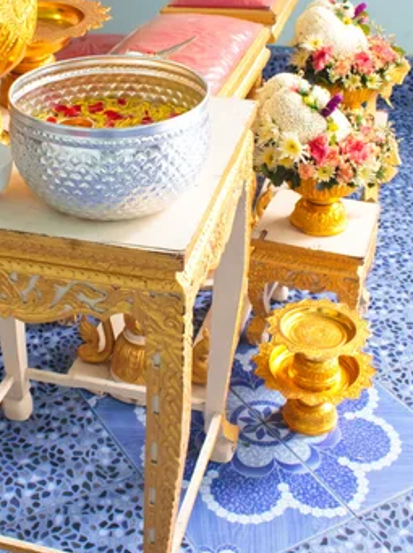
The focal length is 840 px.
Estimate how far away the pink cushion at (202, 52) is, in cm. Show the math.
Edge pixels: (125, 37), (249, 92)
Real size ≈ 29.1 cm
Size in pixels = √((249 − 125)² + (92 − 37)²) = 136 px
Depth = focal length × real size / size in pixels = 840 × 29.1 / 136 = 179.7 cm
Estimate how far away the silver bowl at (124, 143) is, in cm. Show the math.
Edge pixels: (9, 138), (209, 138)
Real size ≈ 21.6 cm
Size in pixels = 209 − 9 = 200 px
Depth = focal length × real size / size in pixels = 840 × 21.6 / 200 = 90.7 cm
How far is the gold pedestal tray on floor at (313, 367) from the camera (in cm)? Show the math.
Edge pixels: (312, 299), (312, 436)
Real size ≈ 25.5 cm
Size in pixels = 436 − 299 = 137 px
Depth = focal length × real size / size in pixels = 840 × 25.5 / 137 = 156.4 cm
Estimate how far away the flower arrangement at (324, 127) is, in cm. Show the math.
Edge pixels: (255, 135), (396, 136)
Real size ≈ 27.9 cm
Size in pixels = √((396 − 255)² + (136 − 135)²) = 141 px
Depth = focal length × real size / size in pixels = 840 × 27.9 / 141 = 166.2 cm
